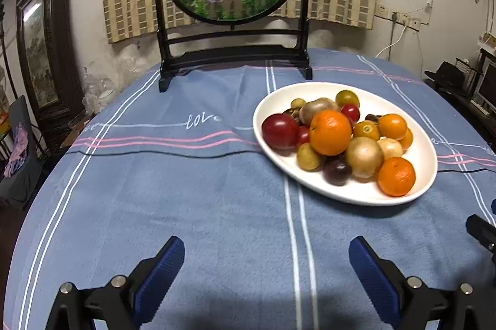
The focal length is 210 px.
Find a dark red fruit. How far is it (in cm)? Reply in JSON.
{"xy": [280, 128], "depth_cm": 21.6}
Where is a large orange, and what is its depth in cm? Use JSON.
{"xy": [330, 134], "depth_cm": 19.0}
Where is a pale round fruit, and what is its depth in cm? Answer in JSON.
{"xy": [391, 146], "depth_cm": 21.4}
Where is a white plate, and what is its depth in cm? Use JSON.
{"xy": [421, 154], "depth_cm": 23.7}
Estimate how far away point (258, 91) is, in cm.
37.7
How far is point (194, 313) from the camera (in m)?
0.13
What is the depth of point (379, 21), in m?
0.82
